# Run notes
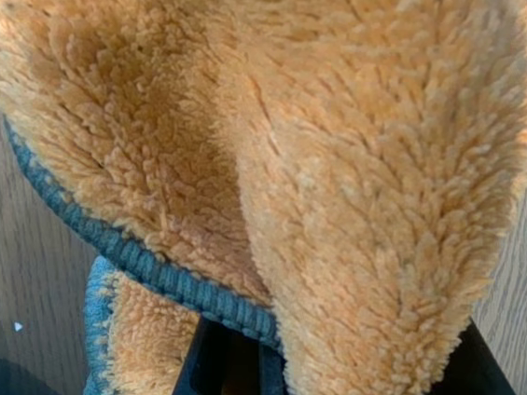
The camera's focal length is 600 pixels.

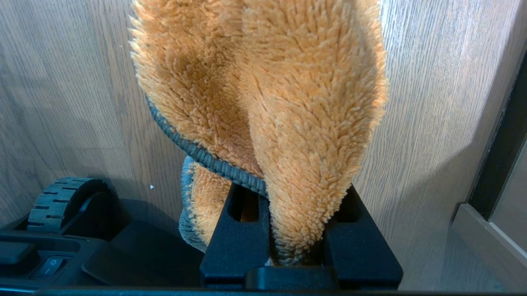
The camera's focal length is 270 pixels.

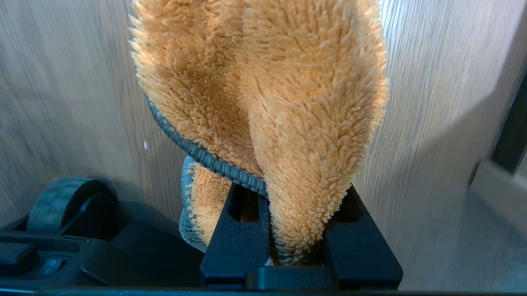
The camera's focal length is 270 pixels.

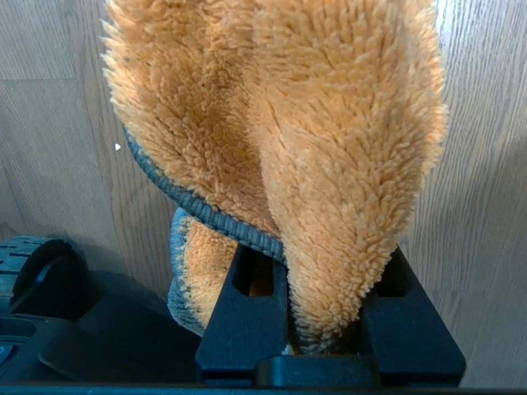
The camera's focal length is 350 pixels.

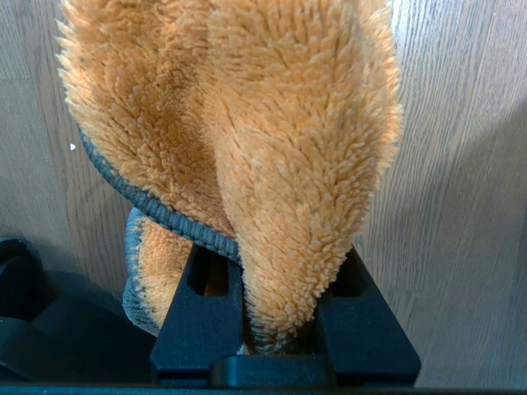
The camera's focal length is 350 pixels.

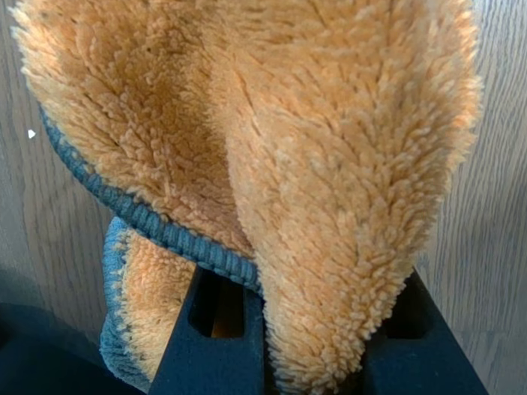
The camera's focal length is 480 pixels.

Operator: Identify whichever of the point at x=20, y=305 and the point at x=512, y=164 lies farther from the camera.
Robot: the point at x=20, y=305
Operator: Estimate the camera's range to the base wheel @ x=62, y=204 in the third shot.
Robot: about 39.1 centimeters
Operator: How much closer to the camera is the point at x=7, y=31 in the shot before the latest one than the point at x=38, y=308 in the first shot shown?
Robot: 12.5 centimeters
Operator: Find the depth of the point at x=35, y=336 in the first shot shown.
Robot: about 49.7 centimeters
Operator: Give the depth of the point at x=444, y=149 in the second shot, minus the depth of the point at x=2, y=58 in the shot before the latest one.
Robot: 7.5 centimeters
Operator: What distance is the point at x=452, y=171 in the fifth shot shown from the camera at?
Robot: about 44.8 centimeters
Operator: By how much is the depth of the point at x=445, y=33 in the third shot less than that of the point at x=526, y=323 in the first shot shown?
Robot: 9.8 centimeters
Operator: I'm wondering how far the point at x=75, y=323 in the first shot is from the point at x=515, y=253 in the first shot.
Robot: about 35.3 centimeters
